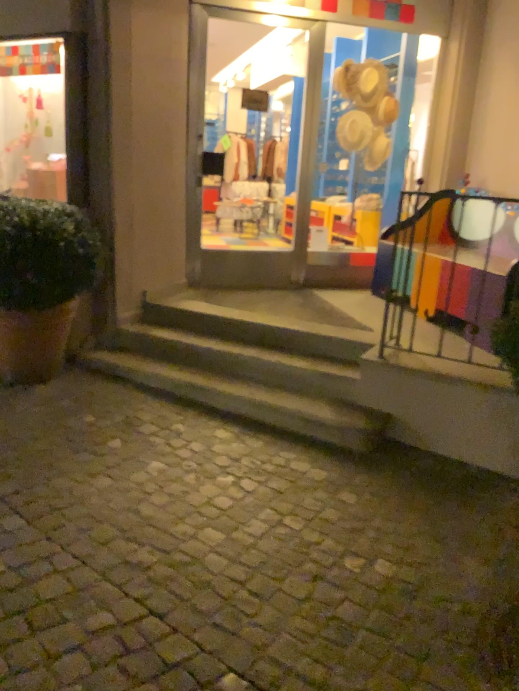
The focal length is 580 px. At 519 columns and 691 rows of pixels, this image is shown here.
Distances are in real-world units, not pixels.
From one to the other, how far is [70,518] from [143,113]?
8.62 feet

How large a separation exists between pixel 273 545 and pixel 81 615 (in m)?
0.72

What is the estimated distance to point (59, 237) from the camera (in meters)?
3.06

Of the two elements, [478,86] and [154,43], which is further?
[478,86]

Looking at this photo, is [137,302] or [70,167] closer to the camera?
[70,167]

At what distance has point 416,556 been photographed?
2.16m

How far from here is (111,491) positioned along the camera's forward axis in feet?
7.84

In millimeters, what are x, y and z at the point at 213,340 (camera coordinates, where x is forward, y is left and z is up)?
(3709, 288, -14)

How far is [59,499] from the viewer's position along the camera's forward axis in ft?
7.55

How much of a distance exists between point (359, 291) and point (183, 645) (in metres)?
3.63

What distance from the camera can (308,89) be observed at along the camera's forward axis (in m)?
4.63

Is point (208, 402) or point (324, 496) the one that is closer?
point (324, 496)

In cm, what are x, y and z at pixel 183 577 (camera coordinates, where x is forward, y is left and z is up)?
(194, 25, -80)

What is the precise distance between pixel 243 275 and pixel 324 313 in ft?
3.55

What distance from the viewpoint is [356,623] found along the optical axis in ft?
5.95

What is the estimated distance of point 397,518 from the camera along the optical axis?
7.81 ft

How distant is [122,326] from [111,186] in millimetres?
931

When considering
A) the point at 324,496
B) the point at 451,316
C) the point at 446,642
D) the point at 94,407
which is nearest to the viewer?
the point at 446,642

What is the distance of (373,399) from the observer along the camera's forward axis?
10.2 feet

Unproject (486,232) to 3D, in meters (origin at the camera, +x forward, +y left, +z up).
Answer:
(4.07, -1.60, 0.75)

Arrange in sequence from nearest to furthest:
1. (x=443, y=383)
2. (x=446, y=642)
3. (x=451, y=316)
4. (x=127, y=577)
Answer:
(x=446, y=642)
(x=127, y=577)
(x=443, y=383)
(x=451, y=316)

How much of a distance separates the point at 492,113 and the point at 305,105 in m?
1.43

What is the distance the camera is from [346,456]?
2.86 metres
